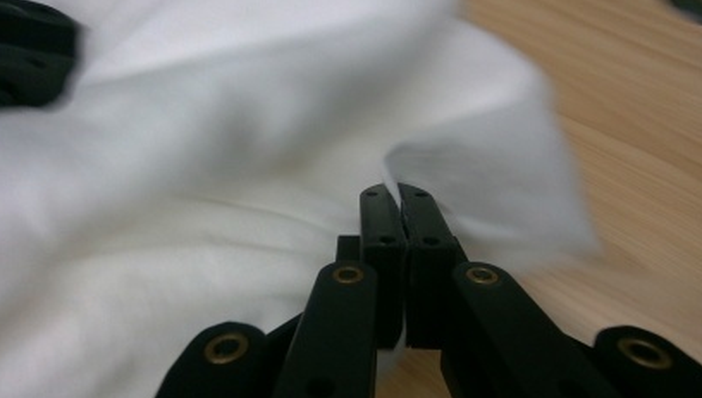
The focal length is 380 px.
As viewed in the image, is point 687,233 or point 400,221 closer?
point 400,221

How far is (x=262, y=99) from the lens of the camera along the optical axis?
0.531 ft

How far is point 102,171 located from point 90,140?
0.048ft

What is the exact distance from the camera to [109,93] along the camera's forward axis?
15.4 centimetres

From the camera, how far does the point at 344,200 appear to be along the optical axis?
5.71 inches

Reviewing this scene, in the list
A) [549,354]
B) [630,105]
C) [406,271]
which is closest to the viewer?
[549,354]

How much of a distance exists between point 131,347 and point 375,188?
0.087 m

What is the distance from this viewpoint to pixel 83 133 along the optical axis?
0.140 metres

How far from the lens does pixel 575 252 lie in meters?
0.142

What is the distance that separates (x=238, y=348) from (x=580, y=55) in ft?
0.669

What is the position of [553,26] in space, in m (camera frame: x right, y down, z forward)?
(0.105, -0.089, 0.192)

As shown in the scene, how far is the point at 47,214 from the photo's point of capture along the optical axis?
0.125 meters

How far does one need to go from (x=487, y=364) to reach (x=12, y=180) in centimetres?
15.2

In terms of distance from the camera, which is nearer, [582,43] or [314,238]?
[314,238]

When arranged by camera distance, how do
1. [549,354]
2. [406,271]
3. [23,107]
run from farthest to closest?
[23,107] → [406,271] → [549,354]

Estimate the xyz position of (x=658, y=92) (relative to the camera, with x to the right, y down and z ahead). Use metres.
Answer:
(0.143, -0.050, 0.172)

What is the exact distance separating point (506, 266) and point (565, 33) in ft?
0.441

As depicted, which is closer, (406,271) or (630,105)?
(406,271)

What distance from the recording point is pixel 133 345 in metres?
0.109

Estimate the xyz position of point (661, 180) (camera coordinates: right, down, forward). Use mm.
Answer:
(132, -8, 155)

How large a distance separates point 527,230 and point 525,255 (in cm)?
1.1

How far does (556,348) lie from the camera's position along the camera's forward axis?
55 millimetres

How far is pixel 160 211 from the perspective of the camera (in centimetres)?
14.0
